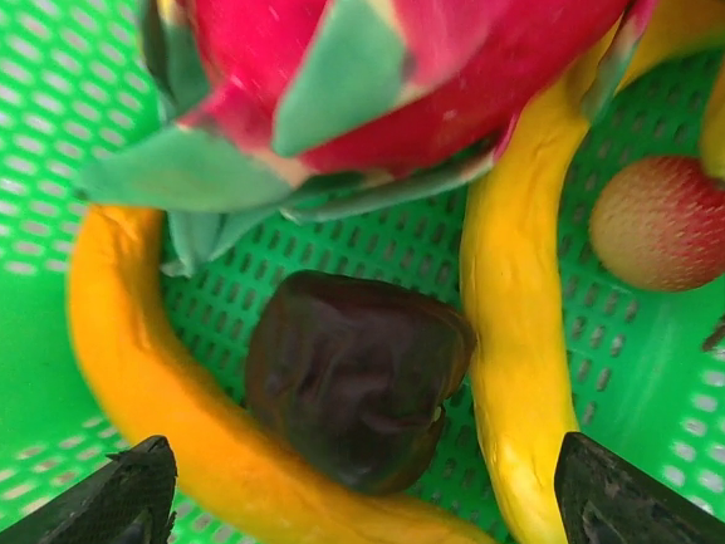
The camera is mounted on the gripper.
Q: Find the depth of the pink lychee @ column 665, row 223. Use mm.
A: 126 mm
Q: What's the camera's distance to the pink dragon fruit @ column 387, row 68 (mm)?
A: 83 mm
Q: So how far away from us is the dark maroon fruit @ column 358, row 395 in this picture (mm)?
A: 110 mm
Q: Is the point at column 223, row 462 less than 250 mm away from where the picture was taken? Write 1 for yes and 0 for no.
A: 1
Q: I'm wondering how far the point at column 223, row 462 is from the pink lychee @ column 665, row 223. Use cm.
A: 13.3 cm
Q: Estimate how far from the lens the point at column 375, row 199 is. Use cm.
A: 12.8 cm
